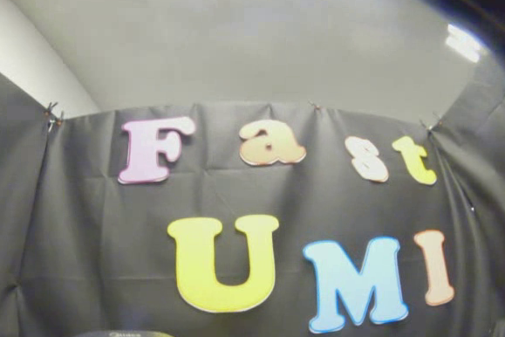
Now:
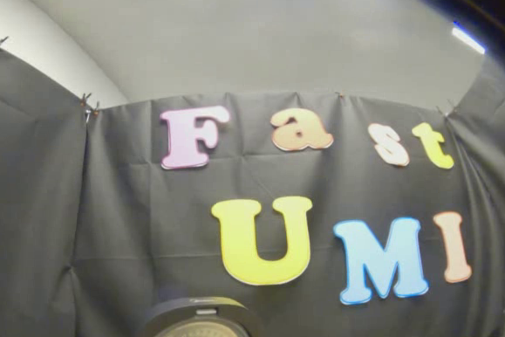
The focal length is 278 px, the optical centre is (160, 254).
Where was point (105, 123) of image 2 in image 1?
[67, 134]
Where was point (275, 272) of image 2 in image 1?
[235, 298]
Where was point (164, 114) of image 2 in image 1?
[126, 125]
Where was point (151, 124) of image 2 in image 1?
[112, 135]
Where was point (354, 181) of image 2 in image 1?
[327, 198]
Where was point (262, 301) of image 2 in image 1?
[220, 330]
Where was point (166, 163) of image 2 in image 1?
[123, 177]
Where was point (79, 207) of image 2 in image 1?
[31, 221]
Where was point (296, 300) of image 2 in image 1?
[259, 329]
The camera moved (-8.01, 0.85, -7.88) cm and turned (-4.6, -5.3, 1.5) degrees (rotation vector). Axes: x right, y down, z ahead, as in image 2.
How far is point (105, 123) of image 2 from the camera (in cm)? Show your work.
Match in image 1: (67, 134)
Lens distortion: too large to triangulate
Depth by eye: about 124.0 cm
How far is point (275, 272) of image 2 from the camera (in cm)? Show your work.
Match in image 1: (235, 298)
Lens distortion: too large to triangulate
Depth by eye: about 85.5 cm
